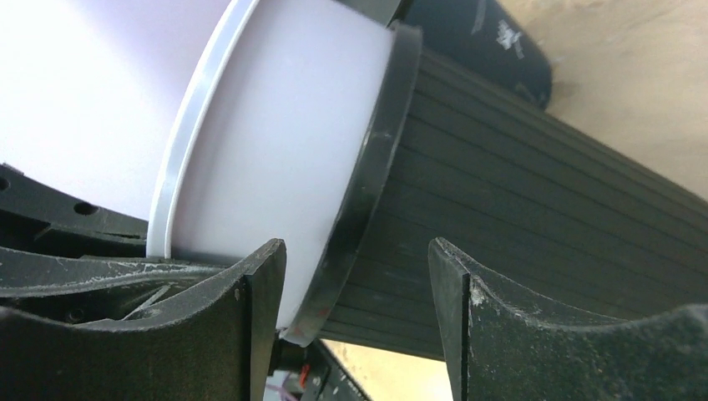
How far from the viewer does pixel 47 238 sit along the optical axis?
157 millimetres

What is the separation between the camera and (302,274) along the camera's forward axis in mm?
173

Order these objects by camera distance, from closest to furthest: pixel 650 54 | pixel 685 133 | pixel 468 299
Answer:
pixel 468 299, pixel 685 133, pixel 650 54

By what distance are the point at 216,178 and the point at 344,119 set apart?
0.06 meters

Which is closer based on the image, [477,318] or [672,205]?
[477,318]

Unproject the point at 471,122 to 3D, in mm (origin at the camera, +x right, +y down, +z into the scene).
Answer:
(58, -44, 190)

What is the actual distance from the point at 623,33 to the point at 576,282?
0.37 meters

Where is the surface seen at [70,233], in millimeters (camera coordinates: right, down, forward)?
(-129, 12, 158)

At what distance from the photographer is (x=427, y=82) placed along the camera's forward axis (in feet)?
0.60

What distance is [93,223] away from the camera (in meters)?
0.17

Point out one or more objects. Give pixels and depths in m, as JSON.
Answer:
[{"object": "black bin", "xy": [518, 167], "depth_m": 0.197}, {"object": "grey wall", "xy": [284, 125], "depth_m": 0.154}]

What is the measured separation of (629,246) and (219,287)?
0.24 m

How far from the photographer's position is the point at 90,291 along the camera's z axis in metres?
0.15

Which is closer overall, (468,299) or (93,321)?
(468,299)

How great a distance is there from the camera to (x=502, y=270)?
0.659ft

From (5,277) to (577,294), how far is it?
11.11 inches

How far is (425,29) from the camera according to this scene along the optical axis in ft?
1.15

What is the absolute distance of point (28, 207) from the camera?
0.16 m
